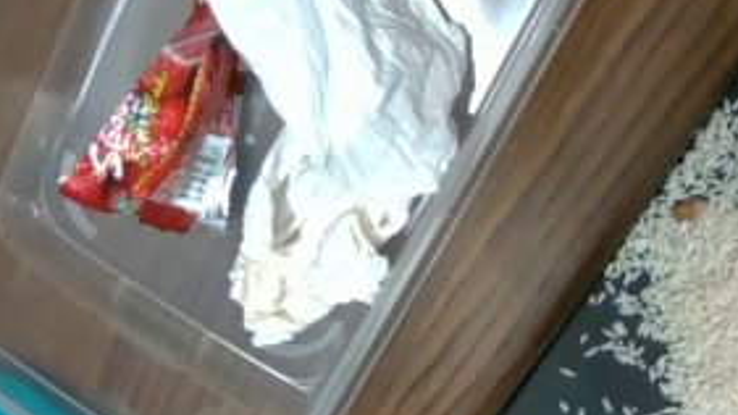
[request] For this image, determine the depth of the spot at pixel (652, 211). Use cm.
[reply] About 32.9 centimeters.
[request] Give an estimate of the distance between the spot at pixel (334, 313) and the spot at pixel (634, 85). Use cm.
[reply] About 15.2 centimeters.
[request] How far away from the viewer does the spot at pixel (689, 40) sit? Use cm.
[reply] About 31.8 centimeters.
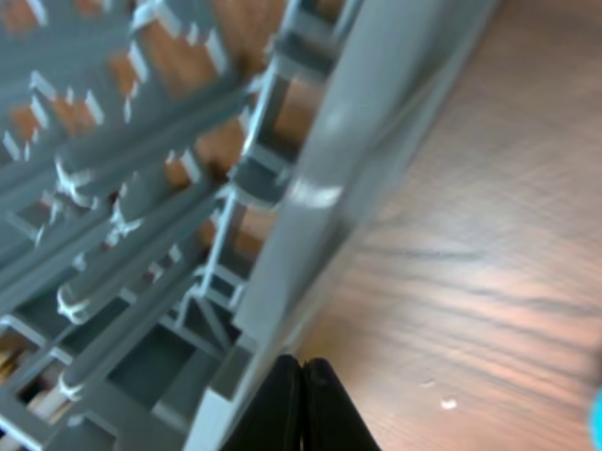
[request] For this image, determine the depth of the spot at pixel (285, 127). Use cm.
[reply] About 19.0 centimeters.
[request] Give an estimate of the distance between the spot at pixel (259, 404) and the spot at pixel (464, 201). Use cm.
[reply] About 13.2 centimeters.
[request] How far away from the viewer does the spot at pixel (464, 62) sit? Use cm.
[reply] About 15.3 centimeters.
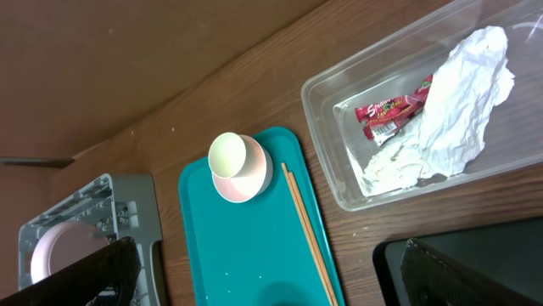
[request] For this image, determine the depth of the spot at pixel (143, 200). Use cm.
[reply] About 64.5 centimeters.
[request] Give an estimate of the distance between the spot at pixel (238, 66) and the spot at pixel (347, 48). Use cm.
[reply] About 23.1 centimeters.
[request] How far away from the viewer does the spot at pixel (72, 279) sit? Use cm.
[reply] About 6.5 centimeters.
